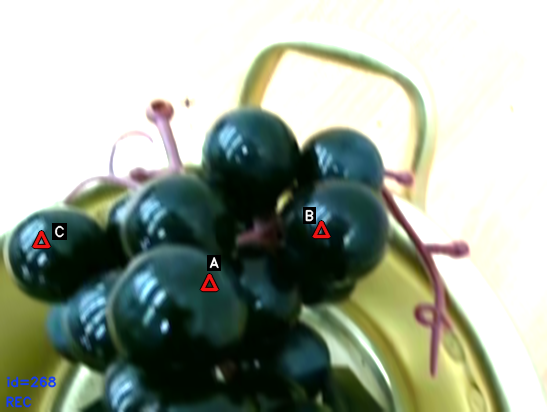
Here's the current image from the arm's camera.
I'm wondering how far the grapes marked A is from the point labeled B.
0.021 meters
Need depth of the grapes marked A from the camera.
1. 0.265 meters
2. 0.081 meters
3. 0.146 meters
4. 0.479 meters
2. 0.081 meters
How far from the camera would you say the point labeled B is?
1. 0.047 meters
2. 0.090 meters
2. 0.090 meters
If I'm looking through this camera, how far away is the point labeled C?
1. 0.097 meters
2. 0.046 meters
1. 0.097 meters
